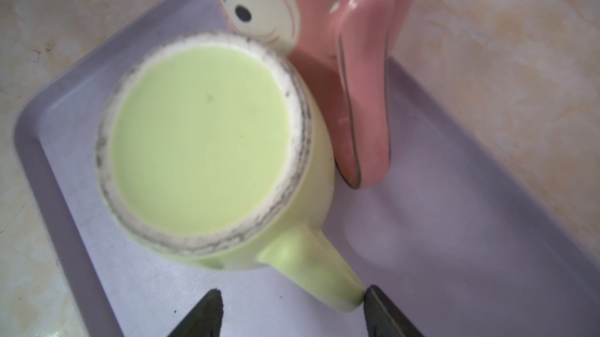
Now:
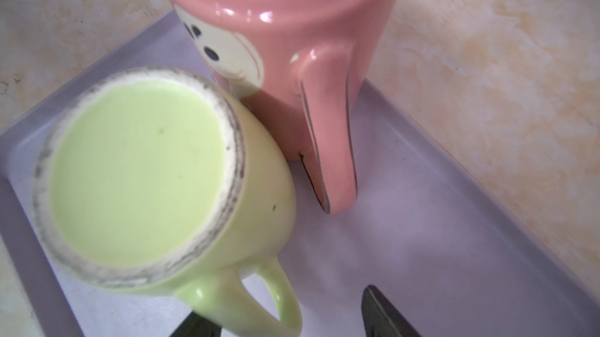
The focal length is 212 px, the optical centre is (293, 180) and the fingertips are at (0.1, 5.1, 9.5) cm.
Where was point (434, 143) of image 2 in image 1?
[456, 121]
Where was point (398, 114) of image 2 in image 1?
[421, 90]
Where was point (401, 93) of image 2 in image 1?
[423, 68]
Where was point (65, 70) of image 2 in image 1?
[91, 39]
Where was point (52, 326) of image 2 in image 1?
[74, 275]
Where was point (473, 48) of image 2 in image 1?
[506, 22]
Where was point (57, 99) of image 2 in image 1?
[83, 67]
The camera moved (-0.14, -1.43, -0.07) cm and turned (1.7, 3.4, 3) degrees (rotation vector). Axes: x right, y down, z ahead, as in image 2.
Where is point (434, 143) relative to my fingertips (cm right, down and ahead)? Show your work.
Same point in image 1: (456, 121)
Lens distortion: small
With the camera's turn undone = (456, 121) rotated by (-1.7, -3.4, -3) degrees = (433, 122)
Parallax in y = 122 - 143 = -21 px
Pixels from centre = 122 - 180 = -58 px
Depth = (focal length * move down - pixels from centre * move ahead) / parallax = (212 * (-1.43) - (-58) * (-0.07)) / (-21) = (-303.16 - 4.06) / (-21) = -307.22 / (-21) = 14.6 cm
Right of the camera ≈ 9.7 cm
Down from the camera ≈ -2.3 cm
Offset = (right, down, depth) - fingertips = (9.7, -2.3, 14.6) - (0.1, 5.1, 9.5) = (9.6, -7.4, 5.1) cm
If I closed now, would that point be between the fingertips? no
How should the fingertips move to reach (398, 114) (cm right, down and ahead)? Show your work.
Same point in image 1: (421, 90)
Lens distortion: small, but non-square pixels can throw off triangulation
Estimated depth ≈ 16.0 cm
Right of the camera ≈ 8.0 cm
Down from the camera ≈ -4.6 cm
Offset = (right, down, depth) - fingertips = (8.0, -4.6, 16.0) - (0.1, 5.1, 9.5) = (7.9, -9.7, 6.5) cm
If I closed now, would that point be between the fingertips? no
